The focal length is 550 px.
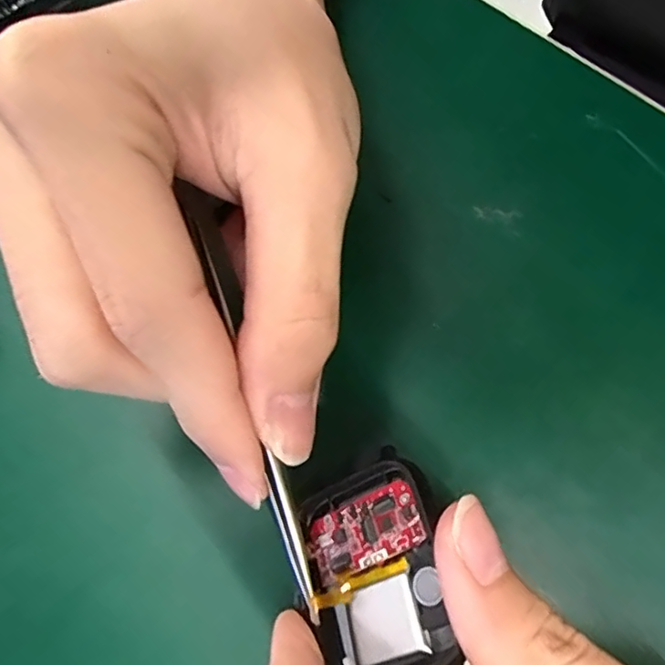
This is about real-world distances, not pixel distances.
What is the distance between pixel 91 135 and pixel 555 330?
131 millimetres

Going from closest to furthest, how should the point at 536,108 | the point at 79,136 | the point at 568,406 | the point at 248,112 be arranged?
the point at 79,136, the point at 248,112, the point at 568,406, the point at 536,108

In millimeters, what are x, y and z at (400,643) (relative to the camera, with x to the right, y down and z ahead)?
(14, 64, 114)

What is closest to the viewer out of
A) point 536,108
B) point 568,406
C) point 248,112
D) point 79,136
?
point 79,136

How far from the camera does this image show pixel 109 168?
0.336ft

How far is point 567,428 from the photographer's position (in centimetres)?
14.8

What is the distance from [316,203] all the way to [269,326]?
0.096 feet

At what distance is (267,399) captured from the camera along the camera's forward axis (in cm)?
12.1

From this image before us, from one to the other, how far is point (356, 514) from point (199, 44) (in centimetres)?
11.1

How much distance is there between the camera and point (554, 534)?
13.6 centimetres

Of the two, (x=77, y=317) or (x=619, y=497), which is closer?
(x=77, y=317)

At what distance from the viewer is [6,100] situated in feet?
0.331

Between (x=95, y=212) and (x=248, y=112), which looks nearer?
(x=95, y=212)

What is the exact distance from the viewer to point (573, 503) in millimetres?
138

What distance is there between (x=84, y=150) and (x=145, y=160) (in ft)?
0.034

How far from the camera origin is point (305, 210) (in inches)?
4.73

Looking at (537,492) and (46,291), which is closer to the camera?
(46,291)

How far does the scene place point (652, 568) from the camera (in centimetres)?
13.1

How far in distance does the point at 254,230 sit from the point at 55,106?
44 millimetres

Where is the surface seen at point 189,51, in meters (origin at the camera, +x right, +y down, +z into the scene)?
(-0.030, -0.060, 0.116)

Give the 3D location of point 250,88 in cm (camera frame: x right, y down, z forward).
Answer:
(-1.9, -5.6, 12.4)

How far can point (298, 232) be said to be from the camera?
0.391ft
